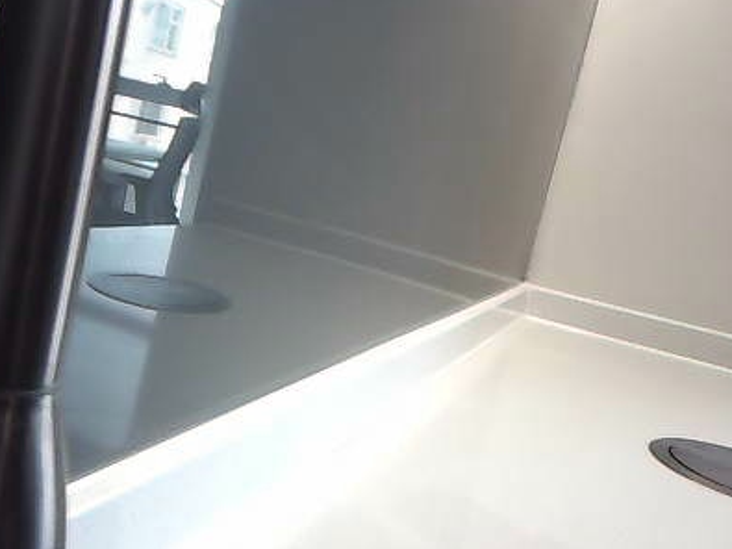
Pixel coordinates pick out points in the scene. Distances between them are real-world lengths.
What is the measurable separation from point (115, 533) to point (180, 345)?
0.098 m

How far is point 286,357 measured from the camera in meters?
0.544

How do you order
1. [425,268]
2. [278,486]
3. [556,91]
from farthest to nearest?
[556,91]
[425,268]
[278,486]

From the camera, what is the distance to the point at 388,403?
28.04 inches

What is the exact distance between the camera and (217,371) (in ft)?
1.515

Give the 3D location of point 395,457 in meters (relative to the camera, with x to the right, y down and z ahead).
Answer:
(0.022, 0.133, 0.613)

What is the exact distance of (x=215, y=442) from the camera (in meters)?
0.431

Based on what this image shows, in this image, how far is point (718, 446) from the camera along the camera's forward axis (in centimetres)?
82.0

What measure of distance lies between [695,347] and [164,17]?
104.1cm

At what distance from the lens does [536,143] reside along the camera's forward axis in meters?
1.110

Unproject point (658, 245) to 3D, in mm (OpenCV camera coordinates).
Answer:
(419, -41, 1216)

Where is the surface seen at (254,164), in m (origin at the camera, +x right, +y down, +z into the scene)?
(-0.059, -0.059, 0.447)

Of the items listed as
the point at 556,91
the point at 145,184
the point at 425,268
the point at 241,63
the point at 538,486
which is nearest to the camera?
the point at 145,184

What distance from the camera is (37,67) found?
0.163 meters

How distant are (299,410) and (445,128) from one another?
0.322 m

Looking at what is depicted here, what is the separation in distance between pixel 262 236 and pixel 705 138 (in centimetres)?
89.9

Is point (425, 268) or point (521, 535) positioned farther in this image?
point (425, 268)

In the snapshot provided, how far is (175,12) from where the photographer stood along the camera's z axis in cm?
35.4

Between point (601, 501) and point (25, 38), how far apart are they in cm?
54.8

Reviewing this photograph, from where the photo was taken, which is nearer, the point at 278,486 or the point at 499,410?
the point at 278,486

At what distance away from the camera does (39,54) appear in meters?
0.163

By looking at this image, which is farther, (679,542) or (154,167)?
(679,542)

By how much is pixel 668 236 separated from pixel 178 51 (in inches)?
39.00
